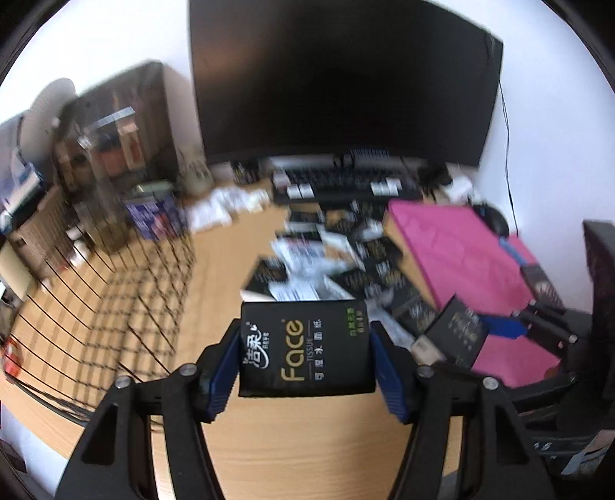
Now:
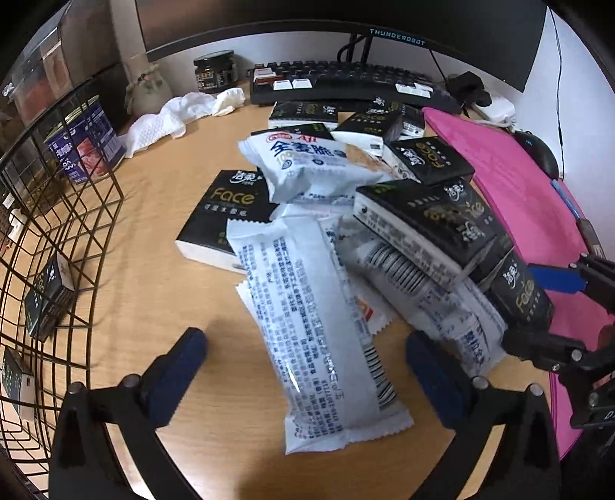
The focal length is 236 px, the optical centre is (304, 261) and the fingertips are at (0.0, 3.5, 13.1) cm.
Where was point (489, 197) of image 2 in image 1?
[423, 268]
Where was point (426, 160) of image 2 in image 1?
[371, 255]
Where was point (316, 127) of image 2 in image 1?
[312, 232]
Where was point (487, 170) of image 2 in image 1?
[429, 247]
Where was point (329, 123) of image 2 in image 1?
[321, 226]
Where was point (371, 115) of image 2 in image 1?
[345, 223]
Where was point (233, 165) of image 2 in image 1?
[264, 250]
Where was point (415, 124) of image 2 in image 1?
[376, 220]
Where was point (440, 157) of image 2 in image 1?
[381, 251]
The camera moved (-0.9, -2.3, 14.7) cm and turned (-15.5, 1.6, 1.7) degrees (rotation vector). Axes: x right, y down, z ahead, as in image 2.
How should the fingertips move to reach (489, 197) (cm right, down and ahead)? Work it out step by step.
Same point in image 1: (423, 268)
Lens distortion: too large to triangulate
Depth ≈ 16.4 cm
Right of the camera ≈ 17.3 cm
Down from the camera ≈ -6.0 cm
Offset = (right, down, depth) - fingertips = (17.3, -6.0, 16.4) - (0.0, 3.5, 13.1) = (17.3, -9.5, 3.3) cm
Would the fingertips close on that exact spot? no
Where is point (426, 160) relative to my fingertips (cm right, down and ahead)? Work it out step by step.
Same point in image 1: (371, 255)
Lens distortion: too large to triangulate
Depth ≈ 13.7 cm
Right of the camera ≈ 8.5 cm
Down from the camera ≈ -6.9 cm
Offset = (right, down, depth) - fingertips = (8.5, -6.9, 13.7) - (0.0, 3.5, 13.1) = (8.5, -10.4, 0.6) cm
Would the fingertips close on that exact spot? no
